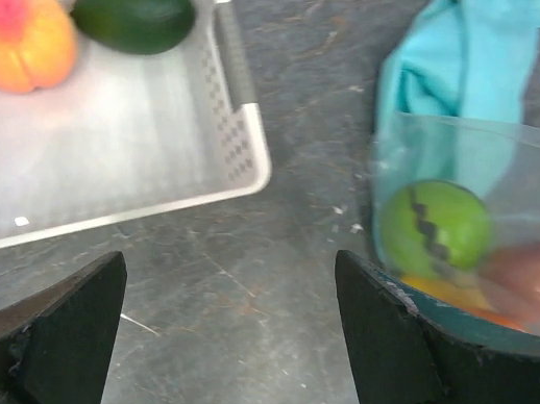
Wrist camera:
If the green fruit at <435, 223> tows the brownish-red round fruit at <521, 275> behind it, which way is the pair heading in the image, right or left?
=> left
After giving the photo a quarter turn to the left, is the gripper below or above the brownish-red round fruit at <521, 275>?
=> below
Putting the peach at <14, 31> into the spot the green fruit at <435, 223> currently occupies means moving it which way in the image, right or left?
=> right
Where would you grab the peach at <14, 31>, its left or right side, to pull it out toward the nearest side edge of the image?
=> left
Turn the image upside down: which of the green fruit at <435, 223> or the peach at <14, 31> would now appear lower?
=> the peach
